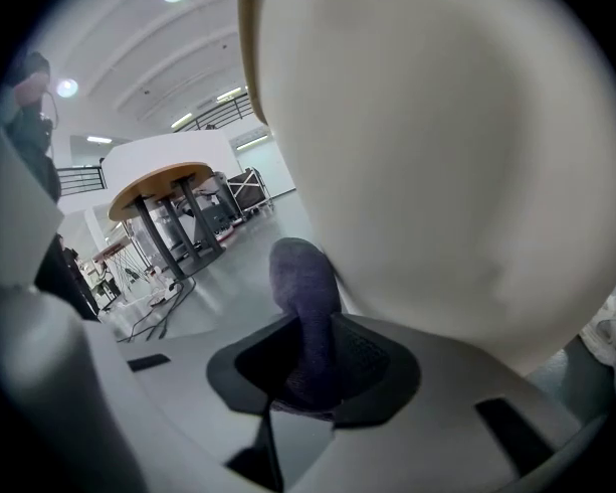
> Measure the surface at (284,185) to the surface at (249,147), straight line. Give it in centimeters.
about 192.6 cm
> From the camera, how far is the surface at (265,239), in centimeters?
about 110.7 cm
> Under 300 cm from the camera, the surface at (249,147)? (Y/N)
N
